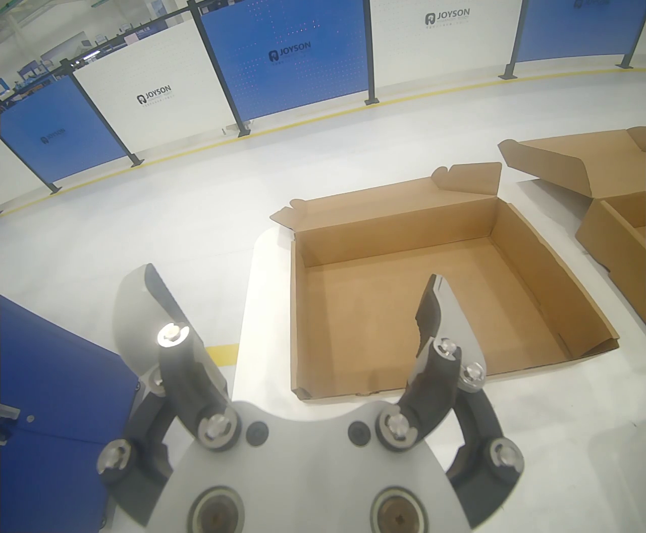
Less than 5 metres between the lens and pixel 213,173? yes
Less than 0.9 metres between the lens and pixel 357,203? yes
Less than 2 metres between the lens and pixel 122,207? no
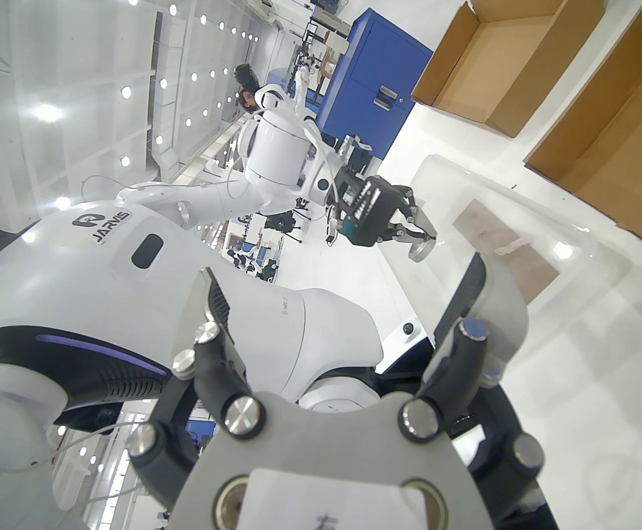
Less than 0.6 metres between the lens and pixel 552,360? yes
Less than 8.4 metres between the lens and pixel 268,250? yes
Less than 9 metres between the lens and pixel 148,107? yes
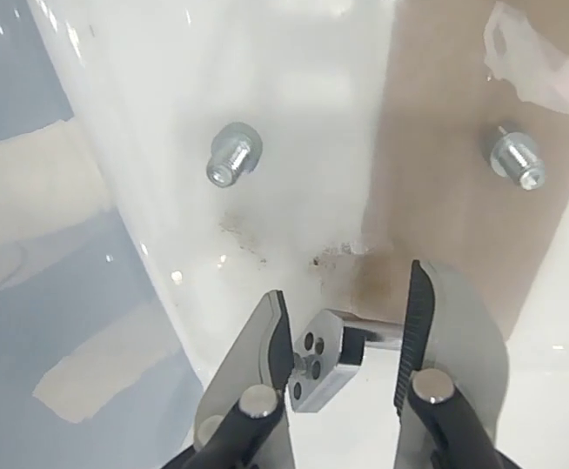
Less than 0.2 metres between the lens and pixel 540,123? yes
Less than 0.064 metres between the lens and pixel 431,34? no
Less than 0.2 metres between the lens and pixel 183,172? yes
